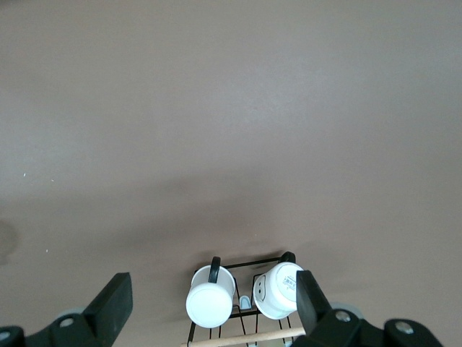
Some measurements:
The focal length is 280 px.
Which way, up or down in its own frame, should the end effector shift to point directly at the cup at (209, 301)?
down
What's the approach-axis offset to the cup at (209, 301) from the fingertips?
33cm
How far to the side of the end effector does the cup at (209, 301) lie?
left: 3cm
